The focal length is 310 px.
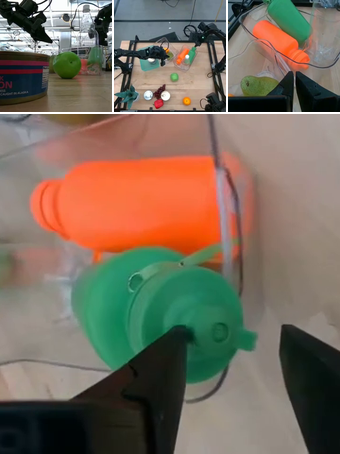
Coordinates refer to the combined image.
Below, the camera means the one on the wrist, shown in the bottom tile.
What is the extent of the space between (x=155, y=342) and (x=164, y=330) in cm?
2.2

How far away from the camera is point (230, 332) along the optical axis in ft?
0.327

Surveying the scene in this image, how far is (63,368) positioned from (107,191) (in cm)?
24.1

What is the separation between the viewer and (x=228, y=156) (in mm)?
243

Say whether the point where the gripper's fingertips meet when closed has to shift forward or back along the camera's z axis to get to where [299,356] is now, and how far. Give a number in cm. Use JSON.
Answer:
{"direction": "back", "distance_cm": 2.5}

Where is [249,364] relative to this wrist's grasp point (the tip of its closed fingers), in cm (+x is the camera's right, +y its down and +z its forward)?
(4.6, 5.0, 14.7)

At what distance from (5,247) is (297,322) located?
14.00 inches

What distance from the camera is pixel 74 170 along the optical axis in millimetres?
243

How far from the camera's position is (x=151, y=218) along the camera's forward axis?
0.667 ft

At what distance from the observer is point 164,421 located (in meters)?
0.072

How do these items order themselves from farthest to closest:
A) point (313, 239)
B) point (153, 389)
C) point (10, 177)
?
point (10, 177) > point (313, 239) > point (153, 389)

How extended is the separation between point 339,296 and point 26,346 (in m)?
0.369

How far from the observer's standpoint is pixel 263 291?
24.1 centimetres

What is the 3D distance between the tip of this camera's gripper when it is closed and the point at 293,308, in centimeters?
14.4

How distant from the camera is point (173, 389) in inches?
3.15

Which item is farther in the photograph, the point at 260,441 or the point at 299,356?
the point at 260,441

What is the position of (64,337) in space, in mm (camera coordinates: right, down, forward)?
(-121, 62, 368)

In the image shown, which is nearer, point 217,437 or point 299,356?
point 299,356

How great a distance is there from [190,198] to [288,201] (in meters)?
0.085

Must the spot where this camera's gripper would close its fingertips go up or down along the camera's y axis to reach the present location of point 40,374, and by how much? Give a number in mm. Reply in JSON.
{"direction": "down", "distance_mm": 95}

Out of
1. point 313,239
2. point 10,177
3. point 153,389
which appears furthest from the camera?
point 10,177

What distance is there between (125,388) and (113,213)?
0.172 metres

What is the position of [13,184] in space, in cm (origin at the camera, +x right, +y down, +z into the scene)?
(-18.5, -11.9, 38.4)

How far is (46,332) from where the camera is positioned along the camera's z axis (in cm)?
38.4

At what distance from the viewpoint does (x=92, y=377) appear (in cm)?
35.2

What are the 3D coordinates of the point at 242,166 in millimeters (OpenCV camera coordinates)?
(58, -94, 239)

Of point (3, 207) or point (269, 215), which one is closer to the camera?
point (269, 215)
